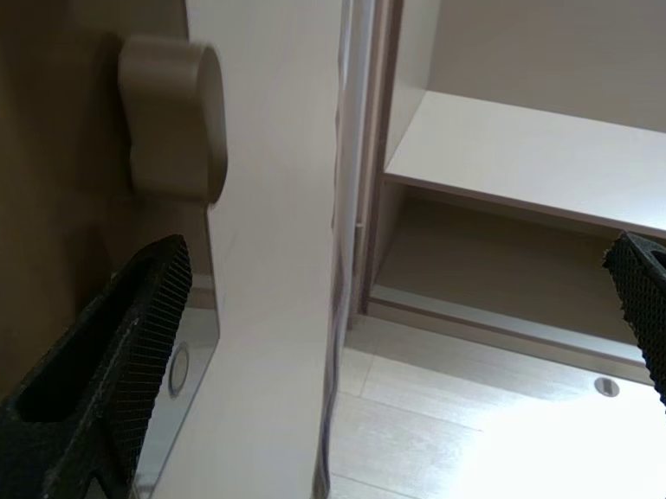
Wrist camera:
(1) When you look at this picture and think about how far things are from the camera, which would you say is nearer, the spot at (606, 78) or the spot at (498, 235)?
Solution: The spot at (606, 78).
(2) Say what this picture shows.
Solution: A close view of a brown knob beside the pale edge of what looks like a door, with open shelving and a light floor to the right.
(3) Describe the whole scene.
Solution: A pale upright panel, likely the edge of a door, runs down the picture with a brown knob on its left side. To the right is an open shelving unit above a light plank floor with a bright patch of light. Black, ridged gripper fingers reach in from the left and right edges.
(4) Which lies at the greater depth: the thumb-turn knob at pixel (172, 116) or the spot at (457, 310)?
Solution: The spot at (457, 310).
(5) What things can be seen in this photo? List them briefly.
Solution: Brown knob, pale door edge, shelves, light floor, black gripper fingers
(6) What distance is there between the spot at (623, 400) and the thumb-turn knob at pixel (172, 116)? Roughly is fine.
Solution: 1.4 m.
